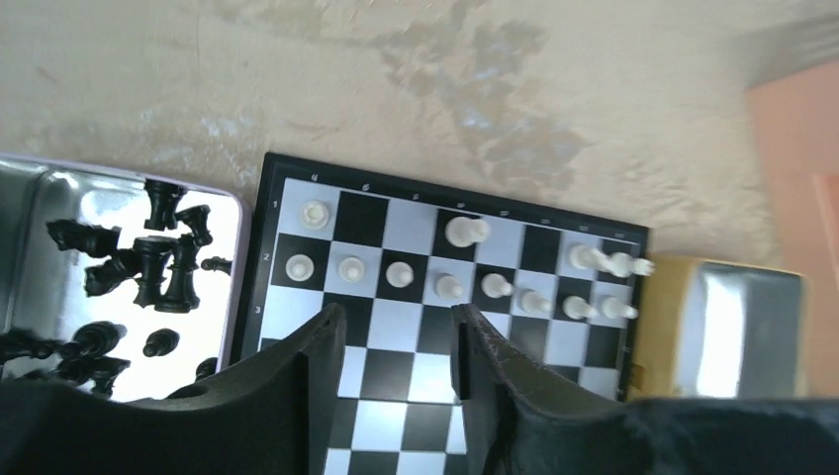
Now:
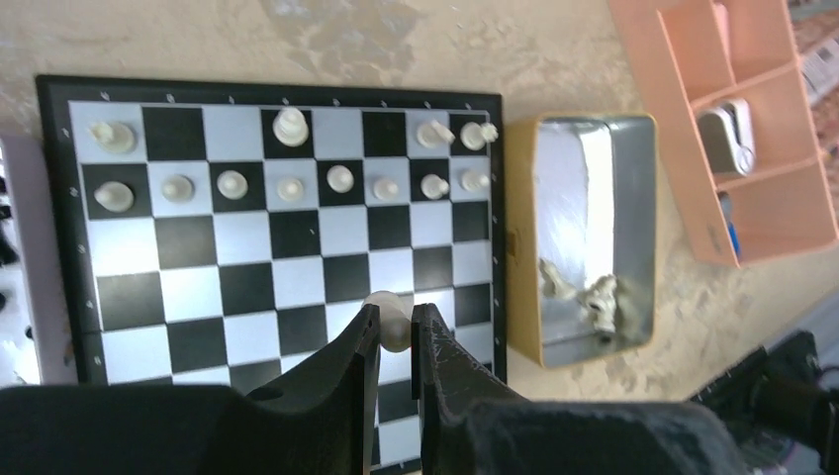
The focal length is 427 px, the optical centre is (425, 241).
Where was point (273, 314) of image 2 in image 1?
[404, 406]
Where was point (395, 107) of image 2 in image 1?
[554, 226]
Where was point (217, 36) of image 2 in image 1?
[410, 137]
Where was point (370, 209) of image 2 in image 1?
[514, 318]
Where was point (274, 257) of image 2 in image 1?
[418, 350]
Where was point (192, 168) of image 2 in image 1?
[367, 252]
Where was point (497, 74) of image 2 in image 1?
[644, 207]
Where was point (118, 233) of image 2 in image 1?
[291, 300]
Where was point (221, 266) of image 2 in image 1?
[369, 349]
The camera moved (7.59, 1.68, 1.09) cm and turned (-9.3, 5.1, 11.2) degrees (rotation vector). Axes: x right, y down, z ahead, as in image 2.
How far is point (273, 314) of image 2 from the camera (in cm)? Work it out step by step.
Same point in image 1: (404, 406)
Lens distortion: small
Without the rotation = (404, 406) rotated by (9.3, -5.1, -11.2) degrees = (392, 336)
Shift in x = 392 - 273 = 119 px
Pixels from centre = 392 - 425 = -33 px
Depth = (focal length * move right - pixels from centre * move ahead) / shift = (427 * 7.59 - (-33) * 1.09) / 119 = (3240.93 - (-35.97)) / 119 = 3276.9 / 119 = 27.5 cm
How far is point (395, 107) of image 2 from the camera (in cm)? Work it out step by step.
Same point in image 1: (554, 226)
Lens distortion: small
Without the rotation = (554, 226) rotated by (9.3, -5.1, -11.2) degrees = (504, 136)
Shift in x = 504 - 395 = 109 px
Pixels from centre = 504 - 425 = 79 px
Depth = (focal length * move right - pixels from centre * move ahead) / shift = (427 * 7.59 - 79 * 1.09) / 109 = (3240.93 - 86.11) / 109 = 3154.82 / 109 = 28.9 cm
